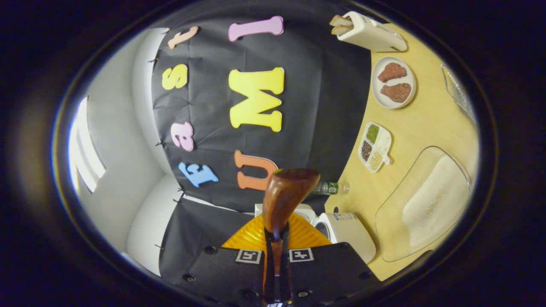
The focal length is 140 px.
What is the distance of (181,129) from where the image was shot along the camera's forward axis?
78.5cm

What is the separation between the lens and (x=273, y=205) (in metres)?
0.086

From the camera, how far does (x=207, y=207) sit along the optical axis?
0.971 metres

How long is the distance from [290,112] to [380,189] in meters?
0.533

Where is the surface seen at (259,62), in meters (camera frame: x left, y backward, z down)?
(0.063, -0.488, -0.487)

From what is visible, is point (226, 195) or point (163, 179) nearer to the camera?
point (226, 195)

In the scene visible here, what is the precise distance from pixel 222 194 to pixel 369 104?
3.540 ft

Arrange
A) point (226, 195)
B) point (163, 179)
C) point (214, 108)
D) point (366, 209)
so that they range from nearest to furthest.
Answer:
point (366, 209) → point (214, 108) → point (226, 195) → point (163, 179)

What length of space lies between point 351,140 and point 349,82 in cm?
32.2

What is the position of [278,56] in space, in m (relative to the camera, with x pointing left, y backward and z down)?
(-0.020, -0.451, -0.501)

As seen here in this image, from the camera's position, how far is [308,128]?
0.631 meters

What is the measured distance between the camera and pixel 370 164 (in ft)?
1.411

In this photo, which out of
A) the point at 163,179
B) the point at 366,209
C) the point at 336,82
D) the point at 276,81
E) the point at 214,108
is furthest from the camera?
the point at 163,179

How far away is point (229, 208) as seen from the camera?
0.958 metres

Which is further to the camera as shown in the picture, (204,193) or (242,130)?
(204,193)

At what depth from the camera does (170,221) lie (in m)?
0.999

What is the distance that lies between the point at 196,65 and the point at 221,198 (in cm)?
105.1

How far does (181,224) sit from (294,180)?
5.173 feet

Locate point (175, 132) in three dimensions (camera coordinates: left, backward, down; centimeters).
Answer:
(73.3, -80.6, -19.9)

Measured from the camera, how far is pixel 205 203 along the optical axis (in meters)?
1.004

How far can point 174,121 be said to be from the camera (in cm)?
76.1

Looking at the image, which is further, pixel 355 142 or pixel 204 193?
pixel 204 193

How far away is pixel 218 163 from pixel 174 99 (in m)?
0.617
